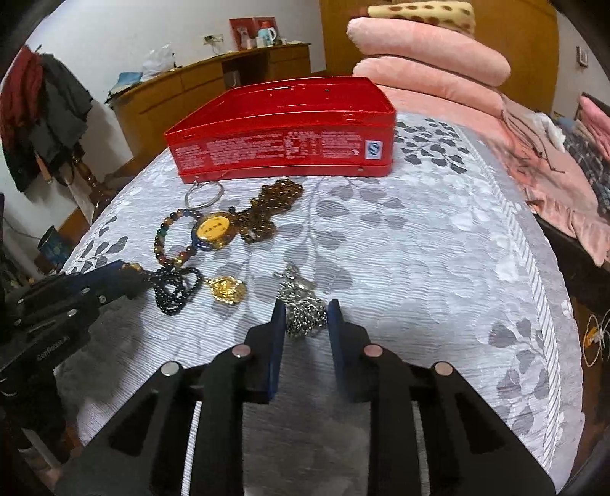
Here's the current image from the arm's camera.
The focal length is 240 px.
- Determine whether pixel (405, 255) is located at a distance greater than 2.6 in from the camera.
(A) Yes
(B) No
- (A)
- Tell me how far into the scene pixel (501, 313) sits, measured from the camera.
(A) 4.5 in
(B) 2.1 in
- (A)
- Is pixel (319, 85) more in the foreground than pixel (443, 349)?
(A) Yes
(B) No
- (B)
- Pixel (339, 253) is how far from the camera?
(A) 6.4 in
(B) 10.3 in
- (A)
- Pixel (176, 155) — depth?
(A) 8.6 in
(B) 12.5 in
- (A)
